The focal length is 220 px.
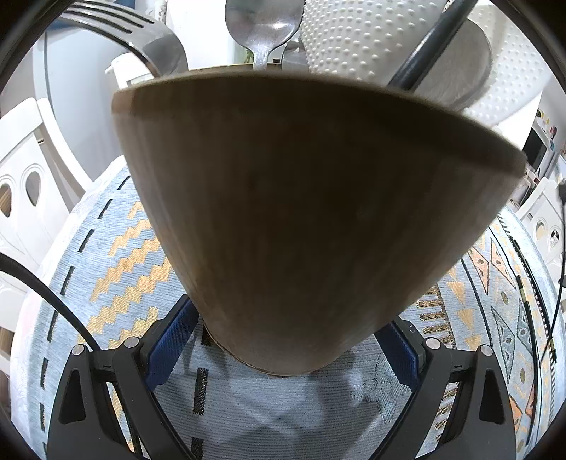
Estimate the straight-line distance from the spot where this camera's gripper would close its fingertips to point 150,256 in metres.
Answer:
0.096

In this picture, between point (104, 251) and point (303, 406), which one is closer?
point (303, 406)

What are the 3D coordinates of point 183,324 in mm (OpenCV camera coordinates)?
(-44, 40, 87)

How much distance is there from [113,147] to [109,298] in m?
0.962

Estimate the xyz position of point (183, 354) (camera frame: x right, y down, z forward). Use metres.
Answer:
(-0.053, 0.064, 0.096)

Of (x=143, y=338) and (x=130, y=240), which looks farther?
(x=130, y=240)

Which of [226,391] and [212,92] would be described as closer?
[212,92]

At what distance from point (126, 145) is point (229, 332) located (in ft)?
0.221

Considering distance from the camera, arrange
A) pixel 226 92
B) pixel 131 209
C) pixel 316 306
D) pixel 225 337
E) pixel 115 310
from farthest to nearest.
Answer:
pixel 131 209
pixel 115 310
pixel 225 337
pixel 316 306
pixel 226 92

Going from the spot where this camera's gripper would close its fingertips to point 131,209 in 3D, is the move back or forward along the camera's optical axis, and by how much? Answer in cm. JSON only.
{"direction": "forward", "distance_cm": 3.2}

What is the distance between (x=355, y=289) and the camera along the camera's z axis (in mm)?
46

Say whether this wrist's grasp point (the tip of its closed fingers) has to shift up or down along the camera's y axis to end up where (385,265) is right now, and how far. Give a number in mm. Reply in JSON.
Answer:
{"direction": "up", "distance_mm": 29}

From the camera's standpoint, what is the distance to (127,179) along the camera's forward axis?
186mm

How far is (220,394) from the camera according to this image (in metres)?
0.086

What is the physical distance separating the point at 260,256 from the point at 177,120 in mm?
29

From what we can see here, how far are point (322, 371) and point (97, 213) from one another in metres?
0.225

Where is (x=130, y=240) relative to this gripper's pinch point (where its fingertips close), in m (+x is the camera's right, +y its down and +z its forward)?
(-0.118, -0.032, 0.012)

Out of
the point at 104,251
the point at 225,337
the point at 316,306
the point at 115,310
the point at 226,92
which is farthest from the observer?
the point at 104,251

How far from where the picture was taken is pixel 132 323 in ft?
0.334

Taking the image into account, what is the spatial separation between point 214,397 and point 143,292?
0.260 feet

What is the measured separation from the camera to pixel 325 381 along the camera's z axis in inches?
3.78

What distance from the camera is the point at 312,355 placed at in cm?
7.3

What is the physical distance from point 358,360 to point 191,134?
0.129m

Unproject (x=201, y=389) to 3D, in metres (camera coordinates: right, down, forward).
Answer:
(-0.040, 0.078, 0.085)

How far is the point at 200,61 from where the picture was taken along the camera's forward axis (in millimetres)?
526

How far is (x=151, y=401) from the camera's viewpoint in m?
0.038

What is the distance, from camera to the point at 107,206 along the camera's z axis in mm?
160
